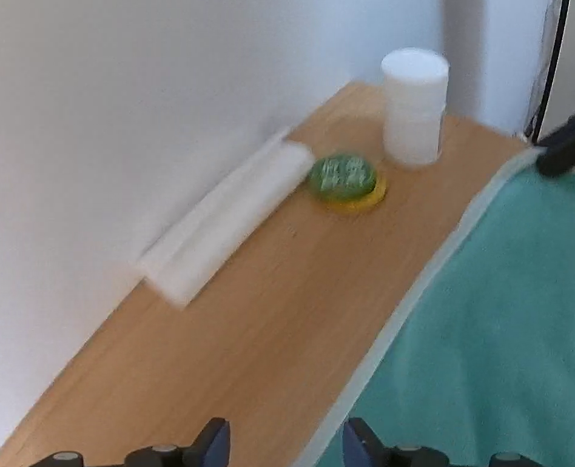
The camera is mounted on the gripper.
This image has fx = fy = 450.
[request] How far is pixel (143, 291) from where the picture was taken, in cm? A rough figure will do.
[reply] The depth is 26 cm.
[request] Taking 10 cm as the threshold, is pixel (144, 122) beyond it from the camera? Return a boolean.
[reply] true
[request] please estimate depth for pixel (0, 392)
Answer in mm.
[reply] The camera is 202 mm from pixel (0, 392).
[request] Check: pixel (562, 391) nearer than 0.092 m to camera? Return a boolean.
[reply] false
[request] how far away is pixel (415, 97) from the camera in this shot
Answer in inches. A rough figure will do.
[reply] The camera is 9 in from pixel (415, 97).
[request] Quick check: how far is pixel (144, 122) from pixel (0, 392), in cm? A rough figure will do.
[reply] About 17 cm, straight-line.
